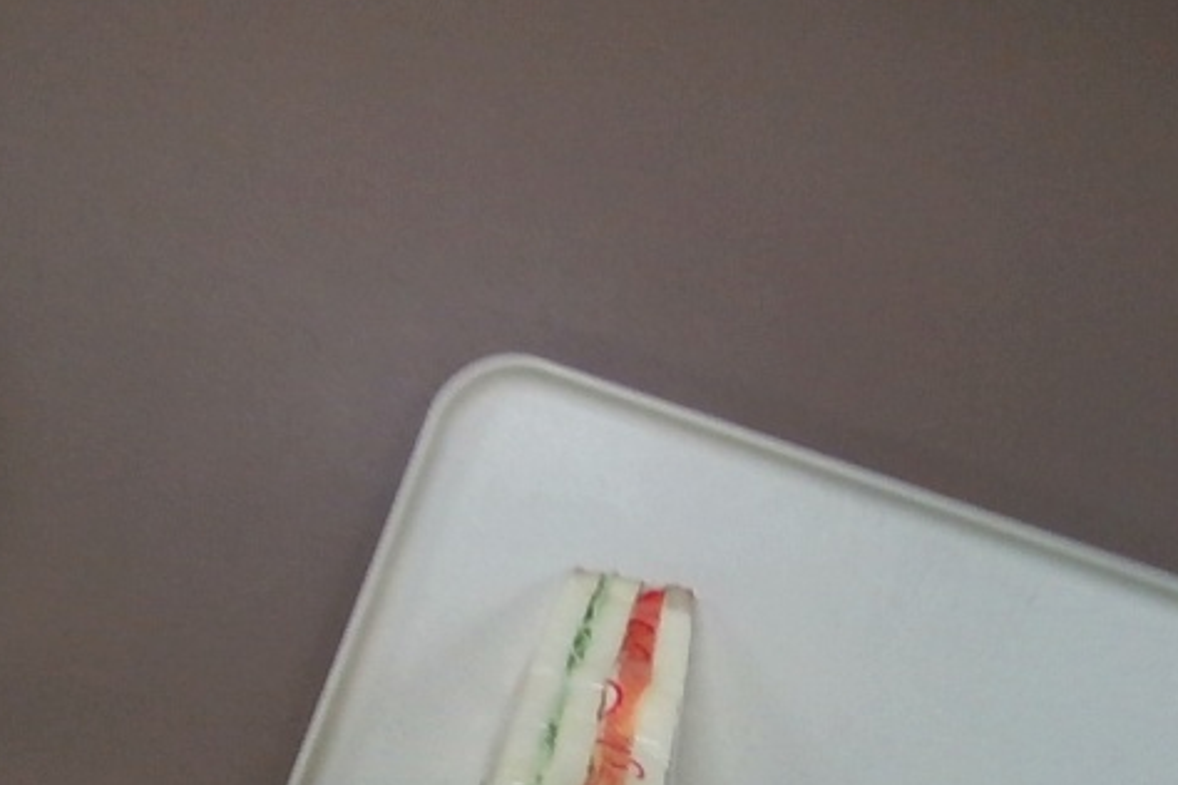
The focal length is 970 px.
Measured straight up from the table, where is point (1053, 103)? roughly 0.0 cm
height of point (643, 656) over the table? roughly 3.8 cm
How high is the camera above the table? roughly 36.5 cm
